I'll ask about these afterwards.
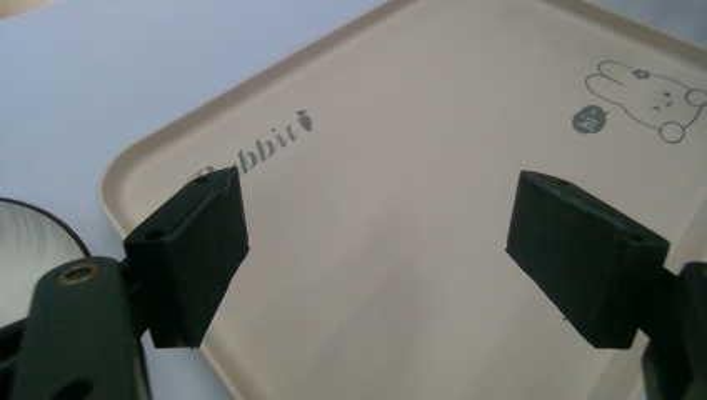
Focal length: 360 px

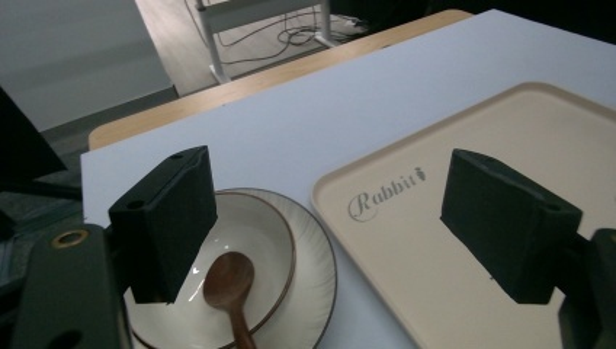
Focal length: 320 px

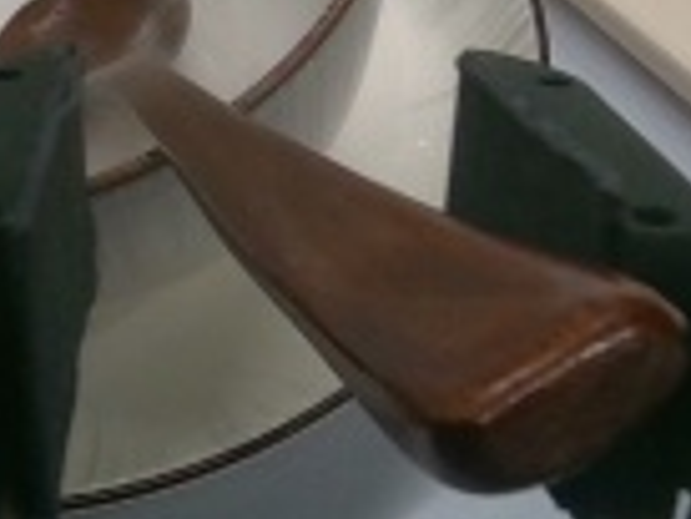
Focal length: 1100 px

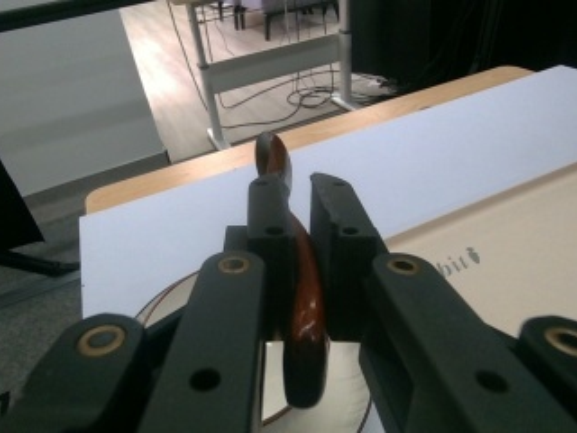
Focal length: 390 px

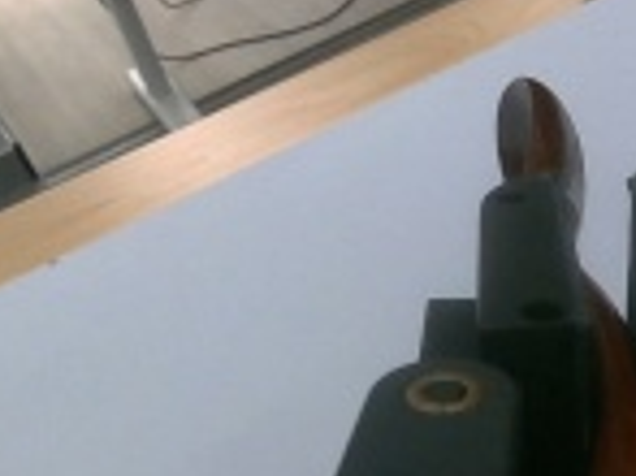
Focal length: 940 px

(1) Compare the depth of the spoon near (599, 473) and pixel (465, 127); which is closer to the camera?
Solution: the spoon near (599, 473)
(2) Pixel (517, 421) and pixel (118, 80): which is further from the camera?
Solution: pixel (118, 80)
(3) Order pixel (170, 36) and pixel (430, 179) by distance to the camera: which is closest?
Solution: pixel (430, 179)
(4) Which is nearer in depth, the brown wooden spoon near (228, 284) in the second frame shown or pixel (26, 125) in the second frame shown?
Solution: the brown wooden spoon near (228, 284) in the second frame shown
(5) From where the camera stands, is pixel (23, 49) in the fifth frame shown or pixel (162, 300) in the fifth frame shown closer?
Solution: pixel (162, 300) in the fifth frame shown
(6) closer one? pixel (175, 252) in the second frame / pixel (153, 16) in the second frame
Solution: pixel (175, 252) in the second frame
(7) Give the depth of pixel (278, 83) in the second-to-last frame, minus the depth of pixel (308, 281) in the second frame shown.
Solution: 95.7 in
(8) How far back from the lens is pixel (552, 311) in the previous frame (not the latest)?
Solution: ~12.0 in
